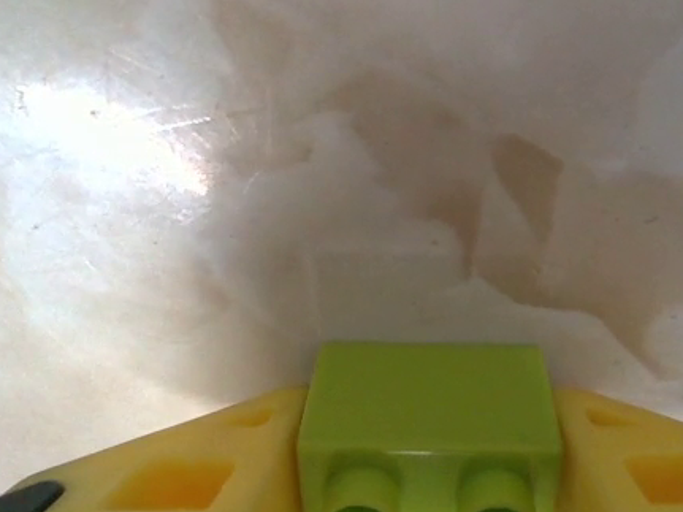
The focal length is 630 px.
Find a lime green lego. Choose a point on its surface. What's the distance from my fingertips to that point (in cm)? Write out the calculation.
Where the fingertips would meet: pixel (430, 416), depth ≈ 9.3 cm
Lime green lego: pixel (430, 443), depth ≈ 7.5 cm
Ahead = object depth − fingertip depth = 7.5 − 9.3 = -1.8 cm
Right of the fingertips ≈ 0.0 cm
Down from the fingertips ≈ -0.4 cm
Straight-line distance = √(ahead² + right² + down²) = √((-1.8)² + 0.0² + (-0.4)²) = 1.8 cm
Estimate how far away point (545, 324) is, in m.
0.09
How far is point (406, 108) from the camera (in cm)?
7.5
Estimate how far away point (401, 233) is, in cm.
8.2
